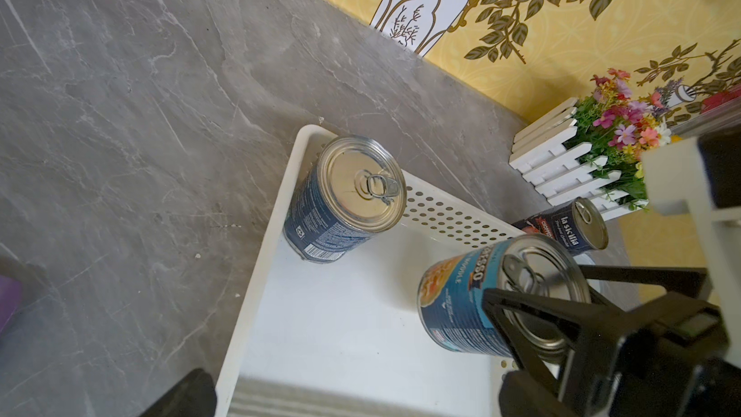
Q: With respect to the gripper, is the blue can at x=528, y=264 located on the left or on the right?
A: right
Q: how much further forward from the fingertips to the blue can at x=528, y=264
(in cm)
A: 11.7 centimetres
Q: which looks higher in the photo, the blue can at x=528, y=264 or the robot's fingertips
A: the blue can at x=528, y=264
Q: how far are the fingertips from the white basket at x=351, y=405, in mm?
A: 241 millimetres
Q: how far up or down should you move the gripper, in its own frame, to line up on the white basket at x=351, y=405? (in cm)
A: 20.5 centimetres down
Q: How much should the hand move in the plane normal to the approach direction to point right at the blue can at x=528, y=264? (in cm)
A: 12.8 centimetres right, 4.0 centimetres down
